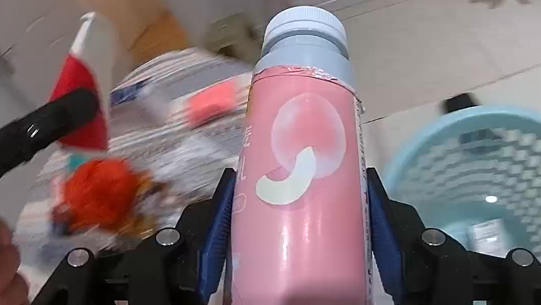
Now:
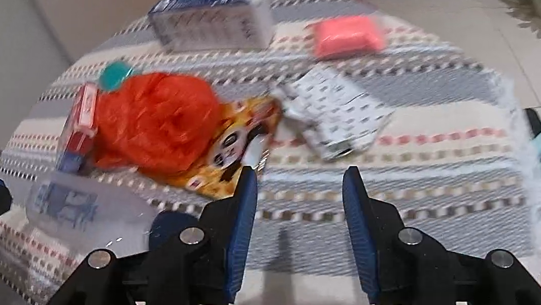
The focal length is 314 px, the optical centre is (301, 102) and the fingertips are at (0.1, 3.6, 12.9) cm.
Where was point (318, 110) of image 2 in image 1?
[182, 169]
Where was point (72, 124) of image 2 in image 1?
[53, 203]
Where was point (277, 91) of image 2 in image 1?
[162, 160]
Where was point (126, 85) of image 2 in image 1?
[76, 174]
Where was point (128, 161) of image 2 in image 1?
[88, 223]
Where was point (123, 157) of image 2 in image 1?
[85, 220]
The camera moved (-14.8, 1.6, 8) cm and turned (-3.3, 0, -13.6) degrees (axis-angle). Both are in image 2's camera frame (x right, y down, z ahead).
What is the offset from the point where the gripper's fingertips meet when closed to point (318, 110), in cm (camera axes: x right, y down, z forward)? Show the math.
In image 1: (182, 169)
Lens distortion: too large to triangulate
Depth ~ 24.1 cm
Right of the camera = (x - centre x) * depth / focal length = (318 - 301) * 24.1 / 314 = 1.3 cm
Down from the camera = (y - centre y) * depth / focal length = (110 - 102) * 24.1 / 314 = 0.6 cm
Offset = (right, down, depth) - fingertips = (1.3, 0.6, 24.1) - (0.1, 3.6, 12.9) = (1.2, -3.0, 11.2) cm
Between the fingers? no
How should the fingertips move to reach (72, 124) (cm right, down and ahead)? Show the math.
In image 1: (53, 203)
Lens distortion: too large to triangulate
Depth ~ 20.2 cm
Right of the camera ~ -18.4 cm
Down from the camera ~ 1.7 cm
Offset = (right, down, depth) - fingertips = (-18.4, 1.7, 20.2) - (0.1, 3.6, 12.9) = (-18.5, -1.9, 7.3) cm
Between the fingers? no
